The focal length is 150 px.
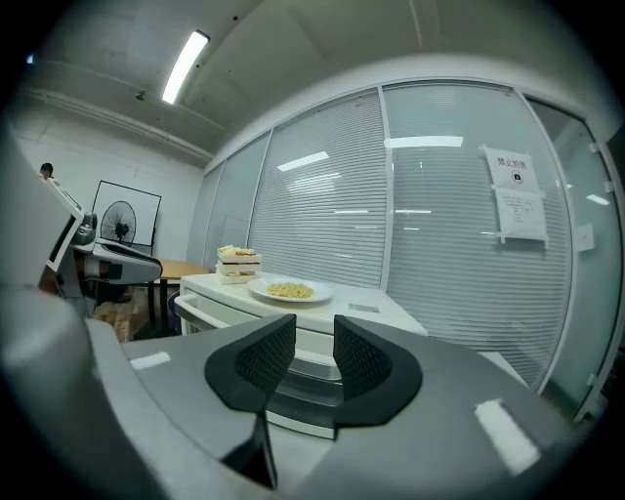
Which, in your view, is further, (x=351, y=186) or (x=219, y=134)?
(x=219, y=134)

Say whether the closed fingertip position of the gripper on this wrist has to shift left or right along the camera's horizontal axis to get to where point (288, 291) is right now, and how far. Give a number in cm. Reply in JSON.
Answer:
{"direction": "left", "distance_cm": 3.2}

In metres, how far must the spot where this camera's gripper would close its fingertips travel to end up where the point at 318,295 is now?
0.136

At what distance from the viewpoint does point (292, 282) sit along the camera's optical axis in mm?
299

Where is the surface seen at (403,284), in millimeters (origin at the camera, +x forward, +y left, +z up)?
(583, -408, -180)

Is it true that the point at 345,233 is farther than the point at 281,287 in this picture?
Yes

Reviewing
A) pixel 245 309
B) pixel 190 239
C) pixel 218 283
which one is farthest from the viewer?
pixel 190 239

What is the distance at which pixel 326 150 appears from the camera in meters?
0.892

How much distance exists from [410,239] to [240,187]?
1.578 meters

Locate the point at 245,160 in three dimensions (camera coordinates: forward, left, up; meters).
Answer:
(1.492, 0.780, 0.979)

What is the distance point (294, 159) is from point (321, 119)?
0.407 m

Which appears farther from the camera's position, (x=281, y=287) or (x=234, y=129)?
(x=234, y=129)

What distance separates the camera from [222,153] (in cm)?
202.4

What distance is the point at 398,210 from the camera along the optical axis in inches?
24.76

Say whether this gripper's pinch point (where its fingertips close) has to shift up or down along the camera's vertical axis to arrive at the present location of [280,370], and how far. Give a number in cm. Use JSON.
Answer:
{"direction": "down", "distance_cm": 3.8}

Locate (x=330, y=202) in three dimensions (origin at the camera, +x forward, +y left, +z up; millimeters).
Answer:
(827, -104, 242)

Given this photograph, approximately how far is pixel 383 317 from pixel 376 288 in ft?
1.678

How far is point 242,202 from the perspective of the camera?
1344 mm

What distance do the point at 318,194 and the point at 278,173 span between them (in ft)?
1.579

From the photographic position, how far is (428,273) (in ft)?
1.751

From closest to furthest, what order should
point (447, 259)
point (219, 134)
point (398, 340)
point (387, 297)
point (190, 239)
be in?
point (398, 340), point (387, 297), point (447, 259), point (190, 239), point (219, 134)

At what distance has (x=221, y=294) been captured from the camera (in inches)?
7.99

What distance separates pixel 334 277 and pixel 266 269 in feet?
1.778

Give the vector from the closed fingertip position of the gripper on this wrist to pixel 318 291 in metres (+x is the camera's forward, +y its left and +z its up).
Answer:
(0.155, -0.019, -0.033)

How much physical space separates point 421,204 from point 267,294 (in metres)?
0.729

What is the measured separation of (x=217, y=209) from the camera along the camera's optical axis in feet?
5.543

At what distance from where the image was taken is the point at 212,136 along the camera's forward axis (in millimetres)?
2471
